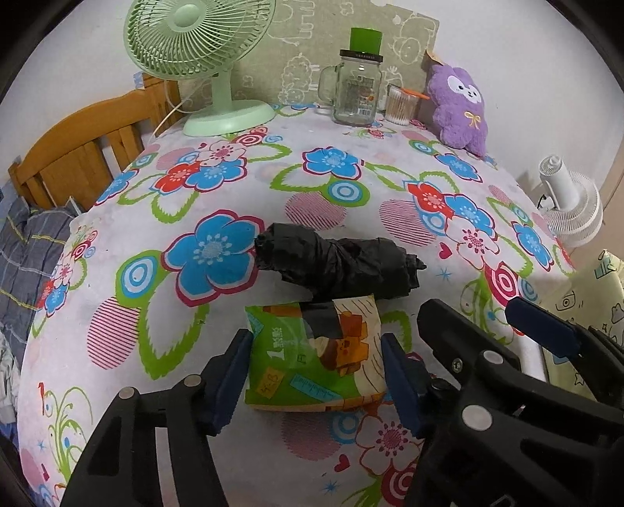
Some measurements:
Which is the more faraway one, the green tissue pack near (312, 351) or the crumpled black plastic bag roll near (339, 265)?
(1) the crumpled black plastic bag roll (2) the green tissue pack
1
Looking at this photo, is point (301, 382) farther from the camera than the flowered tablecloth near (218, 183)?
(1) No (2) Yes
1
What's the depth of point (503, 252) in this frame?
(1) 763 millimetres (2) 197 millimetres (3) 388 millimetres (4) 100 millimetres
2
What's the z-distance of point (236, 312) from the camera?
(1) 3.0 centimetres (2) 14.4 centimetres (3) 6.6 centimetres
2
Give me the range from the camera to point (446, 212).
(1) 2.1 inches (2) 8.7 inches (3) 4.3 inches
2
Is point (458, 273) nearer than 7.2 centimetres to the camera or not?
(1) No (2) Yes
1
